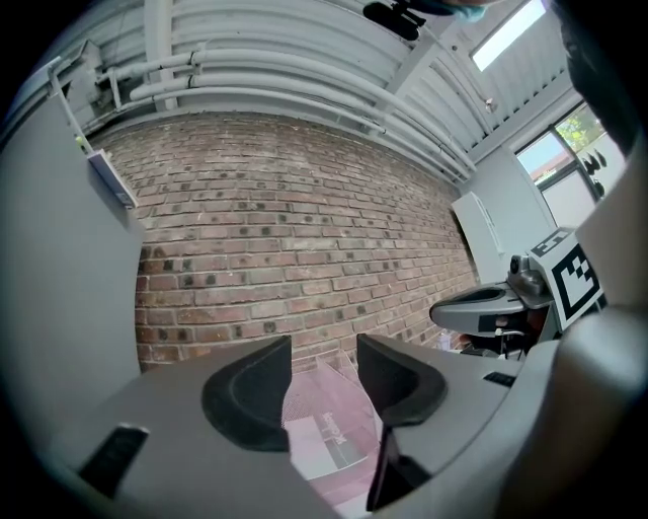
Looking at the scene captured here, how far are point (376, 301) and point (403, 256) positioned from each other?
337 millimetres

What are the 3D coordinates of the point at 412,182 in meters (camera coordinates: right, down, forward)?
(0.822, -0.717, 1.188)

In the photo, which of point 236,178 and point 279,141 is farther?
point 279,141

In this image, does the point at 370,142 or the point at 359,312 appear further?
the point at 370,142

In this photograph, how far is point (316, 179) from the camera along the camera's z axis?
745mm

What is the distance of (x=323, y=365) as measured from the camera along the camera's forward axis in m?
0.465

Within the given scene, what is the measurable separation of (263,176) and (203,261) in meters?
0.459

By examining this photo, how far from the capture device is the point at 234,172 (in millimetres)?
589

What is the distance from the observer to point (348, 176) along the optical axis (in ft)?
2.803

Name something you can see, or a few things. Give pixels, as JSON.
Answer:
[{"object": "pink mesh", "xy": [334, 389]}, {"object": "notebook", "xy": [321, 441]}]

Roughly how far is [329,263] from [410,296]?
1.584ft

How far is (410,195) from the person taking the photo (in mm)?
1080

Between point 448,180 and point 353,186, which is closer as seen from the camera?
point 353,186

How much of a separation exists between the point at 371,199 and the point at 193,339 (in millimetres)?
1051

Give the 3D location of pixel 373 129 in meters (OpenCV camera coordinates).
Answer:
(0.491, -1.285, 1.171)

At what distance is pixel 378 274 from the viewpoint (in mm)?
692

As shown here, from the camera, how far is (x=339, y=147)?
0.948m

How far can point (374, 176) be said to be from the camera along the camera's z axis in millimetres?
962
